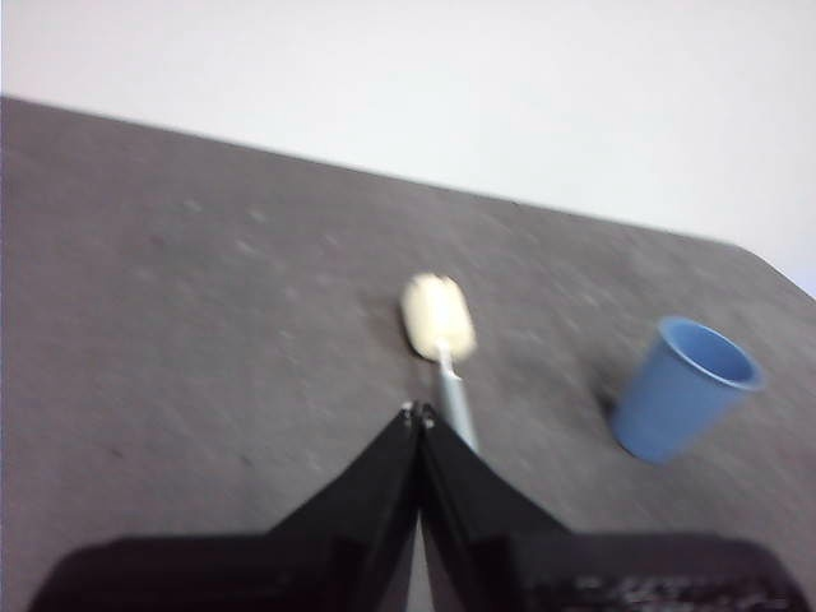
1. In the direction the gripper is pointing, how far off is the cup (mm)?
About 277 millimeters
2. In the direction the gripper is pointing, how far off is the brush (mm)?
About 329 millimeters
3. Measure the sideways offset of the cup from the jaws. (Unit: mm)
Right by 202 millimeters
